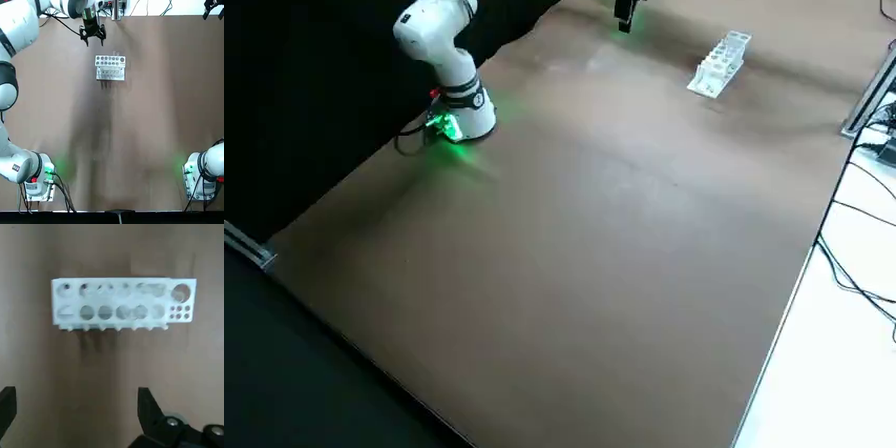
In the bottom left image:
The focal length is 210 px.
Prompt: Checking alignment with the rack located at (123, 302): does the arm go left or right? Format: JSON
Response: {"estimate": "right"}

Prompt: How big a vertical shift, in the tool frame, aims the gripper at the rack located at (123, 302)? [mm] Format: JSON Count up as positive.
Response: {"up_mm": 62}

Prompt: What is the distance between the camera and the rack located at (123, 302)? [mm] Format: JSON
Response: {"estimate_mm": 312}

